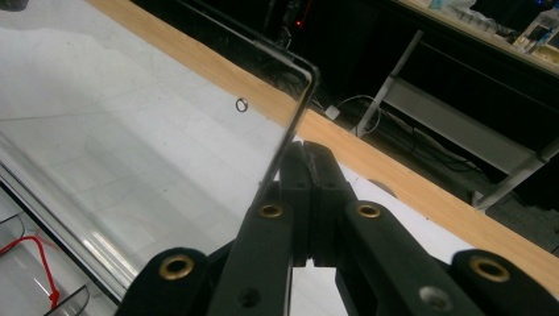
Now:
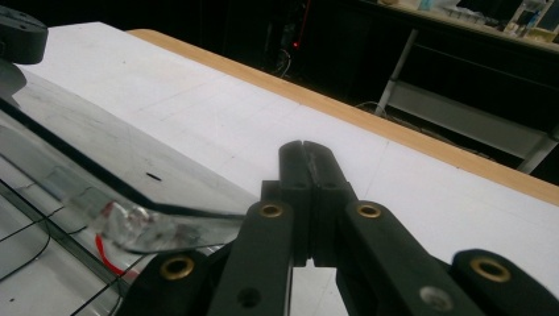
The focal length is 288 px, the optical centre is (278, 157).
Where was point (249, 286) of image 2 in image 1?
on the gripper
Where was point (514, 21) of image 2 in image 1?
[526, 36]
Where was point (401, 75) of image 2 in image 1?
[401, 73]
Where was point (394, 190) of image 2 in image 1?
hidden
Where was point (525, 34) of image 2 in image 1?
[534, 51]
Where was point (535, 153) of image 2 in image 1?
[520, 171]
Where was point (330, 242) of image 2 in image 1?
on the gripper
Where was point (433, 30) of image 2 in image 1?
[439, 34]
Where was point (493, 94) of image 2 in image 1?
[491, 105]
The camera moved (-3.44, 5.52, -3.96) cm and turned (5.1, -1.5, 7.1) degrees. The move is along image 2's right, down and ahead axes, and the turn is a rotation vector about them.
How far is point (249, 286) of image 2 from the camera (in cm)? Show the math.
Same point in image 1: it moves with the camera, so can't triangulate
Depth by eye: about 5.0 cm
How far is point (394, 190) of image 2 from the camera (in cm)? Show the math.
Same point in image 1: hidden, so can't triangulate
Depth by eye: about 26.9 cm
